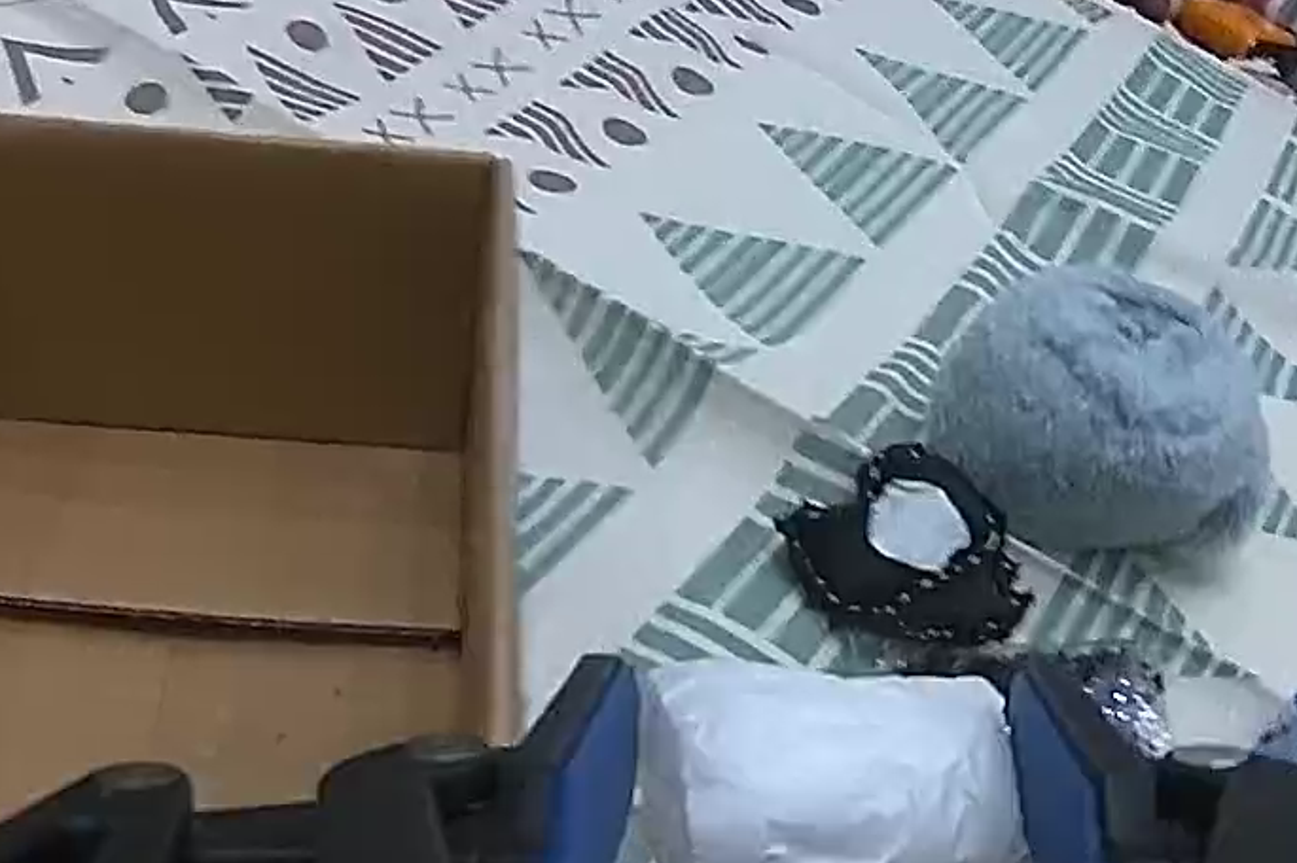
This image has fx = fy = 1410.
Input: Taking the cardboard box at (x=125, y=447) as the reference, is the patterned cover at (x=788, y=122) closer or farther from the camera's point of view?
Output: Farther
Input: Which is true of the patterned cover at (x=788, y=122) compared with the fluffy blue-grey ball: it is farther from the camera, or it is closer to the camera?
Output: Farther
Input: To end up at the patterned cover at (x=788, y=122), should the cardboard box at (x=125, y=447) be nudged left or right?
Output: Right
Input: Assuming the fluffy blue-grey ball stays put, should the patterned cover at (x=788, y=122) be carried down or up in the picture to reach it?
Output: Down
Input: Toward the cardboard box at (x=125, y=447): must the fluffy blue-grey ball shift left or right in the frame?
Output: Left
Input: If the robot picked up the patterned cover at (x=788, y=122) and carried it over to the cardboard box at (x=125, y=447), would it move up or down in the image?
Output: Down
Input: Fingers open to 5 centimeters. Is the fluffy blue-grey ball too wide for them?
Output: Yes
